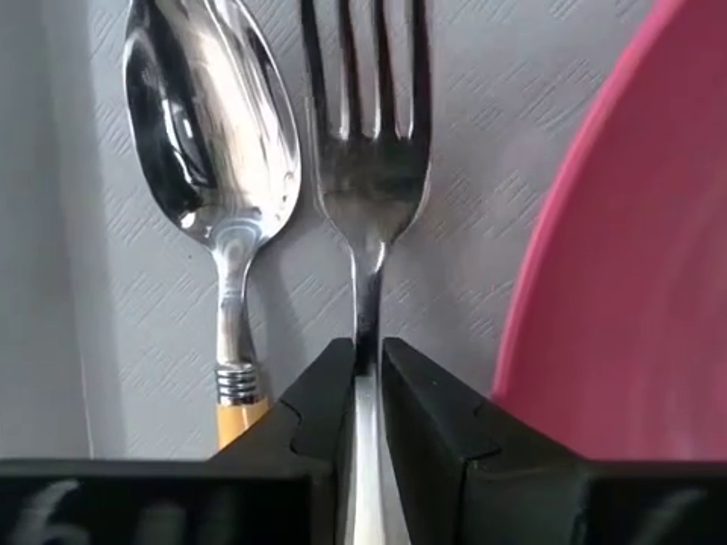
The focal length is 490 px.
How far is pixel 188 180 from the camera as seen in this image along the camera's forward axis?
0.105m

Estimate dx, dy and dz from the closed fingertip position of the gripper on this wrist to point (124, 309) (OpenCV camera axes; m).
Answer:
(-0.062, -0.011, 0.009)

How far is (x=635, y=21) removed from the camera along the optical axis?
0.094 m

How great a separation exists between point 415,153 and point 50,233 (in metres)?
0.091

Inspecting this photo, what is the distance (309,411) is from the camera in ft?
0.228

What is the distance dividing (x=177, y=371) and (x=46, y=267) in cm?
4.3

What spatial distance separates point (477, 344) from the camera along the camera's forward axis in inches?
4.21

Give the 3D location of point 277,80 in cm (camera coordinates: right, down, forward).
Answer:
(-1.8, -4.0, 10.2)

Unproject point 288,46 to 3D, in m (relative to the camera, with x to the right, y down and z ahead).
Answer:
(-0.016, -0.048, 0.104)

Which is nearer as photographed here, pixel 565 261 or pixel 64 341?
pixel 565 261

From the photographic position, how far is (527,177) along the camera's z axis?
0.101m

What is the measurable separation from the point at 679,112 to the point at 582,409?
0.188 ft

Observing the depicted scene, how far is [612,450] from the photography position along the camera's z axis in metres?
0.101

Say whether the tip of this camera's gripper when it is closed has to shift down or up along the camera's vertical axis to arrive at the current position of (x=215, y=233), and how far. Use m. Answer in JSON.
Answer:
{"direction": "up", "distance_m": 0.029}

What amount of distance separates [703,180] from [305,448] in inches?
3.33

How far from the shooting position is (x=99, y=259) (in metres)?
0.118

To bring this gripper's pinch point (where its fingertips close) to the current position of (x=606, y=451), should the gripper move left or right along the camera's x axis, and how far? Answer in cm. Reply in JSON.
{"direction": "right", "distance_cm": 4.6}

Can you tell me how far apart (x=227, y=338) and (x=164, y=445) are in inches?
1.52

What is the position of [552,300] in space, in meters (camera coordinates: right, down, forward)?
(0.036, 0.005, 0.098)

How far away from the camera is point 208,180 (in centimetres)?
10.5

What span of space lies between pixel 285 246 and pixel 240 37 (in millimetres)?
45

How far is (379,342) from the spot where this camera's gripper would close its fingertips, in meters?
0.005

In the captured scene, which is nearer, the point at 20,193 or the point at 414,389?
the point at 414,389

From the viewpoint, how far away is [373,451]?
0.352ft
